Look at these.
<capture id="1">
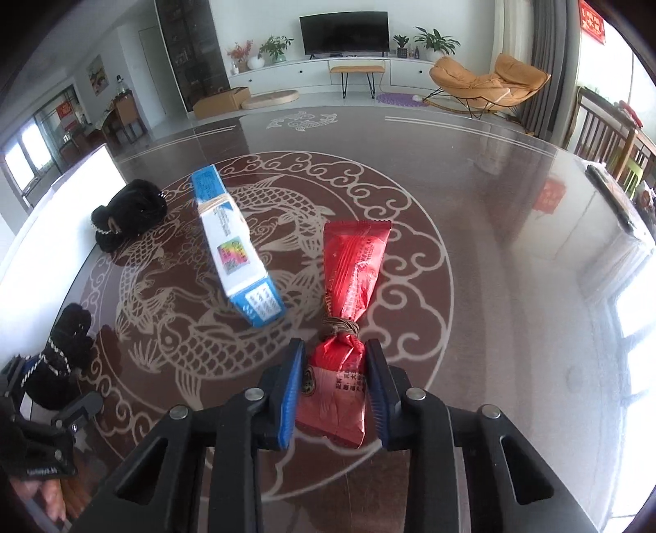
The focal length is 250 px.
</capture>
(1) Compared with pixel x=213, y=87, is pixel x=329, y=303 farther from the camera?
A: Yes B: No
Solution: B
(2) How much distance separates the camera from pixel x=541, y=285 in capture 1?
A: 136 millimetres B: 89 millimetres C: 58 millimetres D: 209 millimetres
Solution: A
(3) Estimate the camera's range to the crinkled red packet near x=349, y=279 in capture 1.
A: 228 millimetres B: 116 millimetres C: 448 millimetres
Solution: B
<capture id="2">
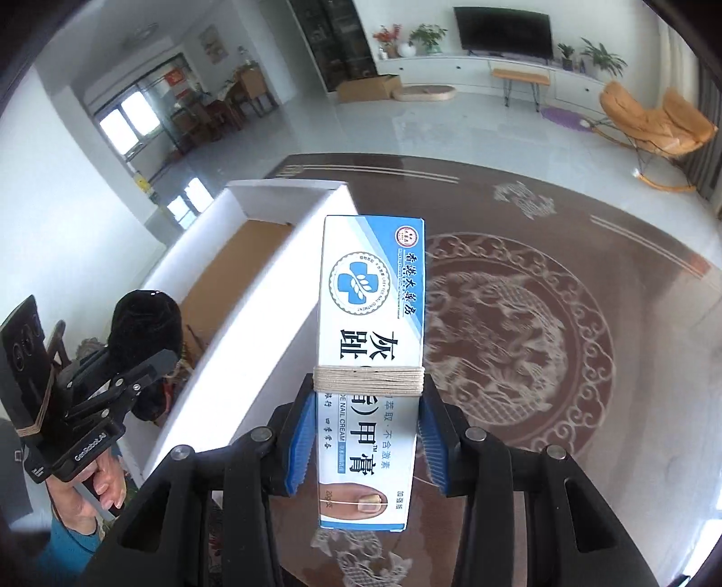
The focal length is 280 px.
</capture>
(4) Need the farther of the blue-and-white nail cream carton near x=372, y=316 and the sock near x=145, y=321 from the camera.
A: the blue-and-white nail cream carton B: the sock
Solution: B
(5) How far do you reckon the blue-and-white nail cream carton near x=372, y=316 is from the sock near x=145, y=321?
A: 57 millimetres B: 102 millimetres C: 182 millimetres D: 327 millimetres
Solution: C
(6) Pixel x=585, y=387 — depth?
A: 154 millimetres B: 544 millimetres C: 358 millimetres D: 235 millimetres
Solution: D
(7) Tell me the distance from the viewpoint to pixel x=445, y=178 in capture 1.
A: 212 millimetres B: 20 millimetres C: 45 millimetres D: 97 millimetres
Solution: A
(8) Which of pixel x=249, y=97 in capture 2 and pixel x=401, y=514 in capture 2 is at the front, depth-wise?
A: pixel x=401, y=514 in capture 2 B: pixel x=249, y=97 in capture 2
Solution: A
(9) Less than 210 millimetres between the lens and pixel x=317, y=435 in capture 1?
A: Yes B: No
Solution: A
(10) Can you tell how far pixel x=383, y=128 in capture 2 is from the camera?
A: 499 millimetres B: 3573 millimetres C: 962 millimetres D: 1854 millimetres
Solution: D
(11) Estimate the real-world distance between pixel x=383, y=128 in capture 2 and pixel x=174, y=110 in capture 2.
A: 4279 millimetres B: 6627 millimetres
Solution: A
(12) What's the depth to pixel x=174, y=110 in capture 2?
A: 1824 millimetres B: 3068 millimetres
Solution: B
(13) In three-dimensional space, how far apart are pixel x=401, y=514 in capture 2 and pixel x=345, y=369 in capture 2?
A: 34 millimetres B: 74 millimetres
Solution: B
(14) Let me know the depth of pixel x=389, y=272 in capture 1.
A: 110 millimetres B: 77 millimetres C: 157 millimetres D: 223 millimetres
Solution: C
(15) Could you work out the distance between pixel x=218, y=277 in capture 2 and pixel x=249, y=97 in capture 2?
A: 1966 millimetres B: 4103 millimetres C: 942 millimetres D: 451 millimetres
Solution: B
